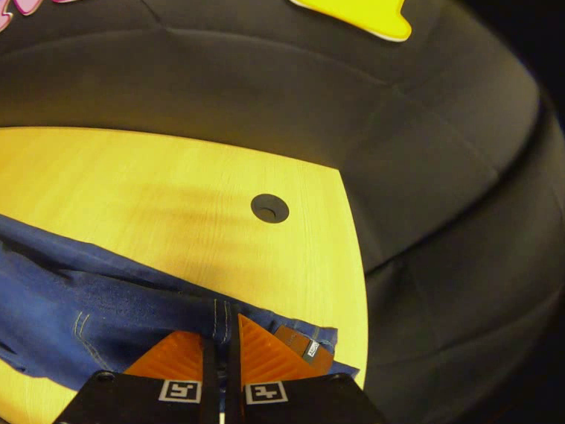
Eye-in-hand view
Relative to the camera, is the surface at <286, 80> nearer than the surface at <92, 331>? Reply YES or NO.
NO.
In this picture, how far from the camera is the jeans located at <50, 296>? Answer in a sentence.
The camera's distance to the jeans located at <50, 296> comes out to 99 mm.
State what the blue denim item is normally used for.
It is normally worn as clothing.
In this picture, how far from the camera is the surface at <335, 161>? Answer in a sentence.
The camera is separated from the surface at <335, 161> by 424 mm.
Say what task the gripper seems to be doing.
It seems to be handling a denim garment, perhaps to fold or move it.
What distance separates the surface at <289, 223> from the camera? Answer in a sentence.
The camera is separated from the surface at <289, 223> by 325 mm.
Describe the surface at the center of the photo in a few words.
A yellowish, wood-grain tabletop.
